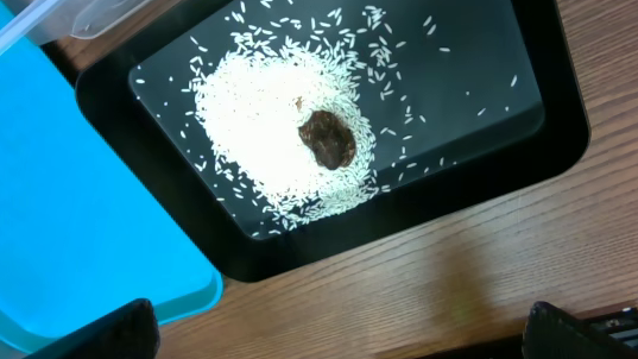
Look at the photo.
Q1. Which way should you move, and how far in each direction, so you point directly at the black tray at column 520, row 75? Give it in millimeters. Use signs: + is right and down.
A1. [112, -31]

Q2. Is the black tray at column 520, row 75 still farther away than 300 mm along the line the tool tip is pointing? (Y/N)
A2. N.

